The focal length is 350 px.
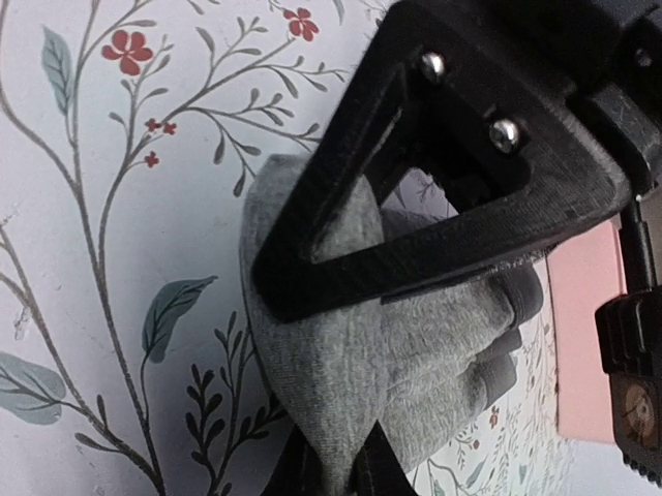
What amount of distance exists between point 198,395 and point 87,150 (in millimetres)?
71

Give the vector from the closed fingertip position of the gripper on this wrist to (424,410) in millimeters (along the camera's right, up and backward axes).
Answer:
(39, -20, -47)

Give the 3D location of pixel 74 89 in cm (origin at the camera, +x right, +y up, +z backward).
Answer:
(-6.8, 4.1, -7.0)

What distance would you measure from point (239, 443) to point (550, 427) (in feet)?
1.267

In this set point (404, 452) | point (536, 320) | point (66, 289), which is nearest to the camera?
point (66, 289)

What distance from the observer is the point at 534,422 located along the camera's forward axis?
10.48 inches

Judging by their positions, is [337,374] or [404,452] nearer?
[337,374]

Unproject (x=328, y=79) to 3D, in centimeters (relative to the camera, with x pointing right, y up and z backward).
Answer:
(-0.2, 6.9, -13.5)

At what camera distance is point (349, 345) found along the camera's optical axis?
75 millimetres

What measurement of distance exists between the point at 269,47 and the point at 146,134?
61 millimetres

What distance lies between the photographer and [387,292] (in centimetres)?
7.1

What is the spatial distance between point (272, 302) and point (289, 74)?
88 millimetres

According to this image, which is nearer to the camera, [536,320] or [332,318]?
[332,318]

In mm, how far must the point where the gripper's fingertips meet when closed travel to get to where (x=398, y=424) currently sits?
48

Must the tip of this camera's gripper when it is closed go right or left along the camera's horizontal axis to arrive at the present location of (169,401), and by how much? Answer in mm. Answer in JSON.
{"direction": "left", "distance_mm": 44}

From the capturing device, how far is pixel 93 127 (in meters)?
0.074

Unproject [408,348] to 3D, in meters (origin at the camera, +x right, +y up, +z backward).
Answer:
(0.027, -0.036, -0.119)

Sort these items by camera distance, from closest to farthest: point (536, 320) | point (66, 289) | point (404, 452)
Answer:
point (66, 289) → point (404, 452) → point (536, 320)

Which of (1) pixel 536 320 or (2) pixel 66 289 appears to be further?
(1) pixel 536 320

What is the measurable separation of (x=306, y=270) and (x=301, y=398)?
0.029m

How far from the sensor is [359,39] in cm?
15.5

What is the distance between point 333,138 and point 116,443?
91 millimetres

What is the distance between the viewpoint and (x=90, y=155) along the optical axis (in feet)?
0.239

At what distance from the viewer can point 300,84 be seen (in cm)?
12.4

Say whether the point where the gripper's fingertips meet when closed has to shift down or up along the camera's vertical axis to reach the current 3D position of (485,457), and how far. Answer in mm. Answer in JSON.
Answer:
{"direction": "down", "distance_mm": 90}

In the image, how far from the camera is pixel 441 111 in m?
0.073

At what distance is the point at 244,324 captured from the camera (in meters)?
0.097
